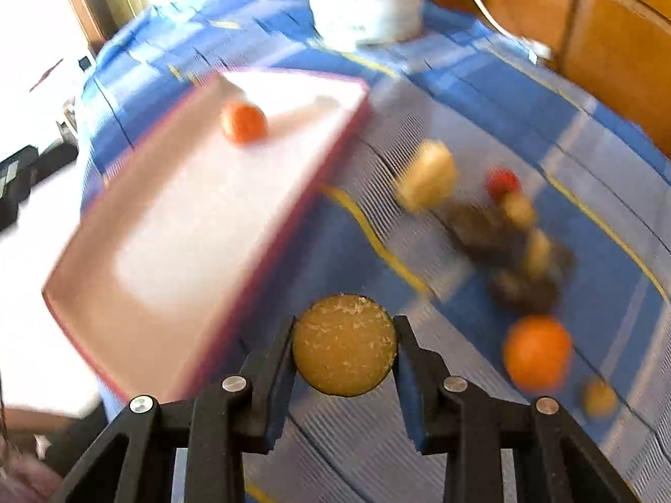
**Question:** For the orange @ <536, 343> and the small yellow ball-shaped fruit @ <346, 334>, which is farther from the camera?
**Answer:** The orange

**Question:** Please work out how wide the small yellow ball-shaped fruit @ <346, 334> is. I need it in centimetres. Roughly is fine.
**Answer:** 3 cm

